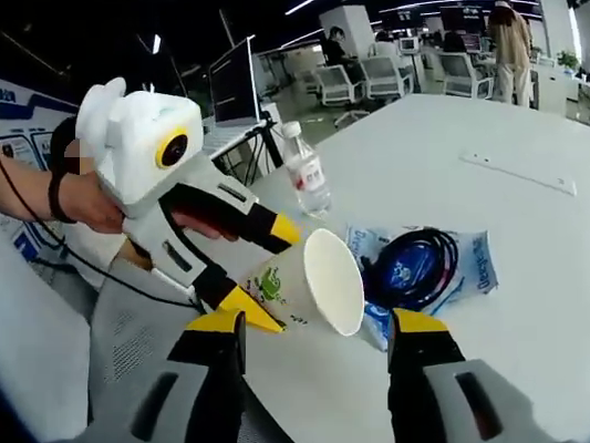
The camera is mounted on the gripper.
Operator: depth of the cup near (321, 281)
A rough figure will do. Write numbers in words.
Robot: one hundred forty millimetres
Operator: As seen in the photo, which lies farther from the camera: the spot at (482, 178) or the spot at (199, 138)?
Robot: the spot at (482, 178)
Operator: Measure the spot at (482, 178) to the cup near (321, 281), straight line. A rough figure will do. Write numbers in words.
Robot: four hundred thirteen millimetres
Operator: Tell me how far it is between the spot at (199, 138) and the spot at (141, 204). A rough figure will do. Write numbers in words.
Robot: fifty-eight millimetres
